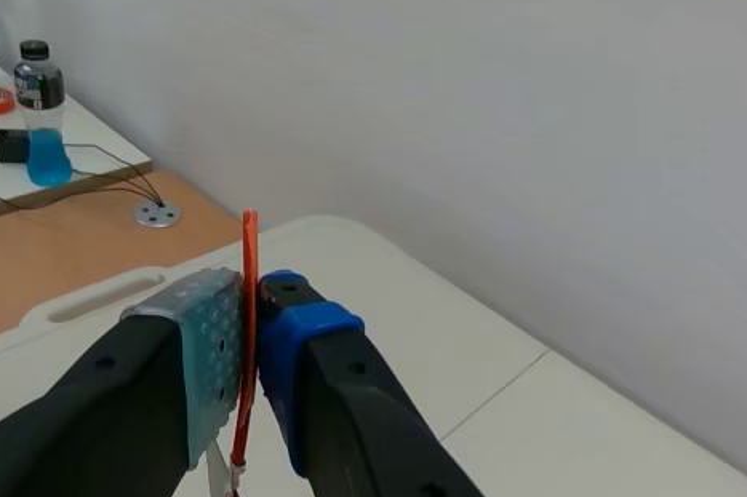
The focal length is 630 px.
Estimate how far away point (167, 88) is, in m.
1.036
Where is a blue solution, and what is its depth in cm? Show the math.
Position in the image: (50, 168)
Edge pixels: (49, 130), (49, 186)
Apparent size = 186 - 130 = 56 px
True size ≈ 8.9 cm
Distance = focal length × true size / apparent size = 630 × 8.9 / 56 = 100.1 cm
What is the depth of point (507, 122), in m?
0.629
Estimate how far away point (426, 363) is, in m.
0.520
